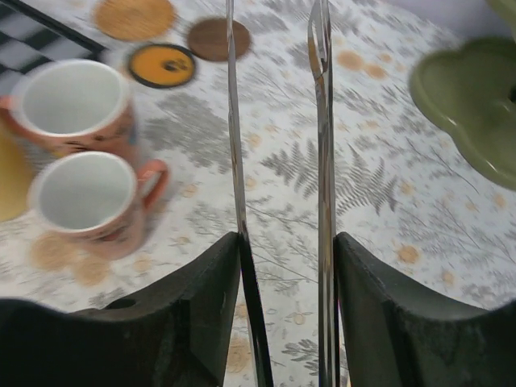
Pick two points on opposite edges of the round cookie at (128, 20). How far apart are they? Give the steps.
Real span ≈ 10.3 cm
Edges: (93, 20), (174, 20)
Span in the image = 174 - 93 = 81 px
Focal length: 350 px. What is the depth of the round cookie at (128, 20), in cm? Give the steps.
Depth = focal length * real span / span in the image = 350 * 10.3 / 81 = 44.5 cm
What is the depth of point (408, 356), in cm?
5.8
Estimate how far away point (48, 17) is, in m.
0.43
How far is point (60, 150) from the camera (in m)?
0.26
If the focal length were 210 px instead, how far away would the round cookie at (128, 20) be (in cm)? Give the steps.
Depth = focal length * real span / span in the image = 210 * 10.3 / 81 = 26.7 cm
